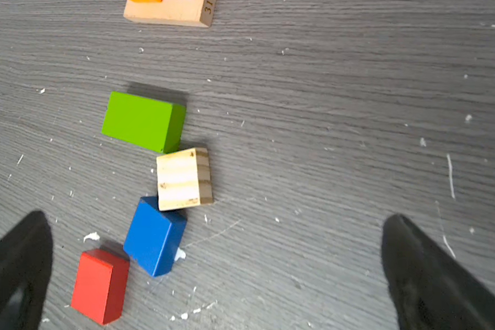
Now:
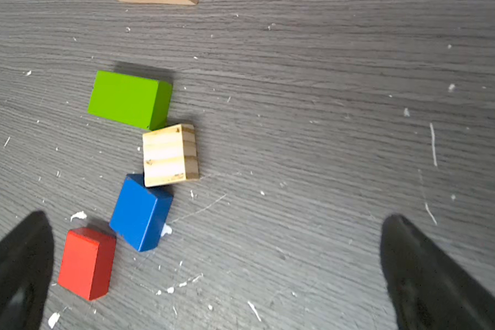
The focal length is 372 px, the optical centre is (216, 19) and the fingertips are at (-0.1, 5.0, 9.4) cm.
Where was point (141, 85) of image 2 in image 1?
[155, 107]
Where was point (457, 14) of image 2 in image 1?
[473, 43]
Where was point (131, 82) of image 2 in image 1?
[144, 104]
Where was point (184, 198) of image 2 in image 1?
[198, 223]
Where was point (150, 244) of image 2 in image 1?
[164, 269]
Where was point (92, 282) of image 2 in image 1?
[106, 306]
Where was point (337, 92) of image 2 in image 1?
[352, 120]
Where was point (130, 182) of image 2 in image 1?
[144, 205]
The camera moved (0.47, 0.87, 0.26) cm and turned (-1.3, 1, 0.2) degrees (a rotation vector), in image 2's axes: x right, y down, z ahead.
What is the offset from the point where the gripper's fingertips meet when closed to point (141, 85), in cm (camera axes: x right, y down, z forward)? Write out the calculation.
Match in image 1: (155, 107)
Lens distortion: small, but non-square pixels can throw off triangulation
Depth ≈ 24.2 cm
Right of the camera ≈ -4.9 cm
Down from the camera ≈ 4.0 cm
Offset = (right, down, depth) − fingertips = (-4.9, 4.0, 24.2) − (-0.1, 5.0, 9.4) = (-4.8, -1.0, 14.8) cm
Is that point where the fingertips would close? no
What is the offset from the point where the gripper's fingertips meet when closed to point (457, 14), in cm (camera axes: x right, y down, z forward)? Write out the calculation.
Match in image 1: (473, 43)
Lens distortion: small
Without the rotation = (473, 43) rotated by (1.3, -1, -0.2) degrees = (463, 33)
Shift in y = 33 − 14 = 19 px
Pixels from centre = 33 − 19 = 14 px
Depth = (focal length × move down − pixels from centre × move ahead) ÷ shift = (372 × 0.87 − 14 × 0.26) ÷ 19 = (323.64 − 3.64) ÷ 19 = 320 ÷ 19 = 16.8 cm
Right of the camera = (x − centre x) × depth ÷ focal length = (457 − 216) × 16.8 ÷ 372 = 10.9 cm
Down from the camera = (y − centre y) × depth ÷ focal length = (14 − 19) × 16.8 ÷ 372 = -0.2 cm
Offset = (right, down, depth) − fingertips = (10.9, -0.2, 16.8) − (-0.1, 5.0, 9.4) = (11.0, -5.2, 7.4) cm
Is that point where the fingertips would close? no
